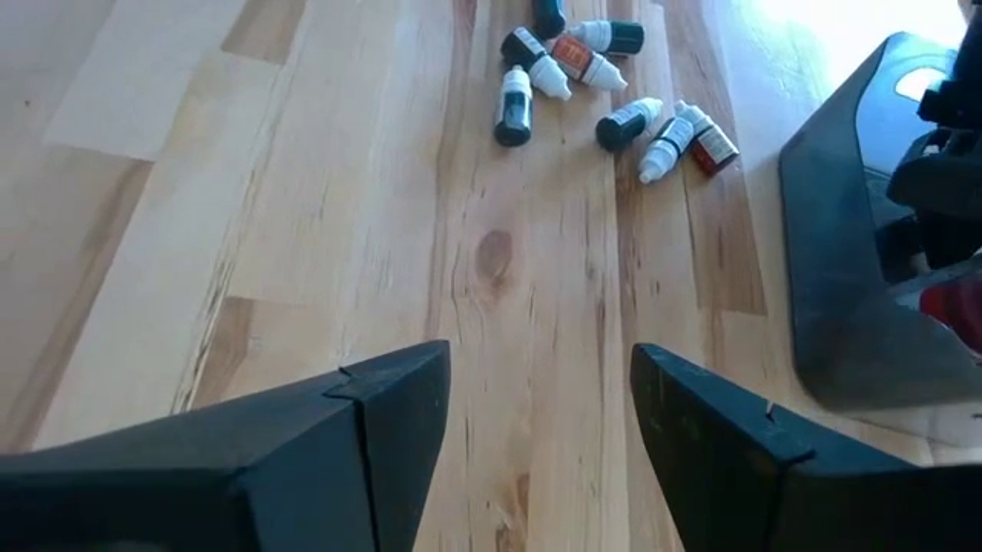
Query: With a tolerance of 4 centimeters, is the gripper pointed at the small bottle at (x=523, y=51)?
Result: Nope
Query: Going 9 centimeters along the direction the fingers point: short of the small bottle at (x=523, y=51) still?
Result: Yep
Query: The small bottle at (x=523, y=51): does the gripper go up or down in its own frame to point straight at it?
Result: Up
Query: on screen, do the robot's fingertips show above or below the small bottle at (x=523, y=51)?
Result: Below
